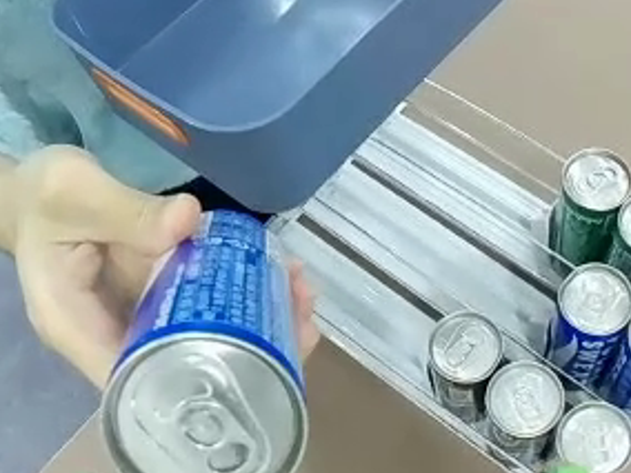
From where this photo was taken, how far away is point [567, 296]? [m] 0.513 m.
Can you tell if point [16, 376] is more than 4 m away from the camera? No.
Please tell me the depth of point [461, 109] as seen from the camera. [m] 0.760 m.
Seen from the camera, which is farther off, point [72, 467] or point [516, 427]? Point [72, 467].
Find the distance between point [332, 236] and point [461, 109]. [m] 0.180 m.
